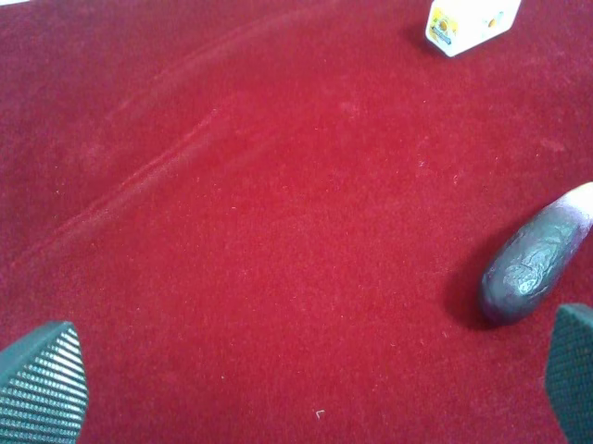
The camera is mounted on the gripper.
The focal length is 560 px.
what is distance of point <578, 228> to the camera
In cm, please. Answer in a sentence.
Point <578, 228> sits 39.3 centimetres from the camera.
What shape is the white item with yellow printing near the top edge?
Rectangular, like a box
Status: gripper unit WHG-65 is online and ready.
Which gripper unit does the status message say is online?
WHG-65
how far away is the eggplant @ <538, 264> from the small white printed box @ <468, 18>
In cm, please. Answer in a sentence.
In the real scene, the small white printed box @ <468, 18> and the eggplant @ <538, 264> are separated by 25.4 centimetres, point to point.
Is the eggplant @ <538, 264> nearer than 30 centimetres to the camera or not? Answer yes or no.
no
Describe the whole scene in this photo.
A red, velvety cloth fills most of the view, with an eggplant on the right and a white box with yellow printing near the top right. Parts of two dark gripper fingers show at the lower left and lower right, and the left one has a ridged surface.
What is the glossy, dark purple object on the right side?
An eggplant
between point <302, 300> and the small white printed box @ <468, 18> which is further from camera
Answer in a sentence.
Between the small white printed box @ <468, 18> and point <302, 300>, the one that lies farther from the camera is the small white printed box @ <468, 18>.
